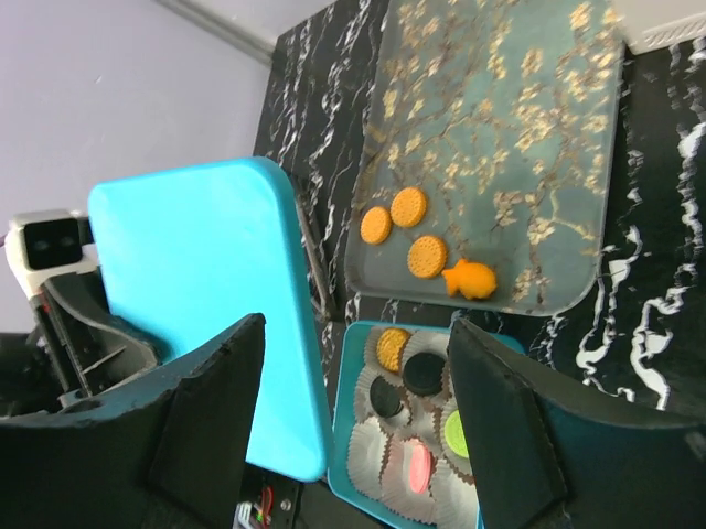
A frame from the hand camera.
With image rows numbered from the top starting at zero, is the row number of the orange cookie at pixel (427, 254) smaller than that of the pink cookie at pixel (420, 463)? yes
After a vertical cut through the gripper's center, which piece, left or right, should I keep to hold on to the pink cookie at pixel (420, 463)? right
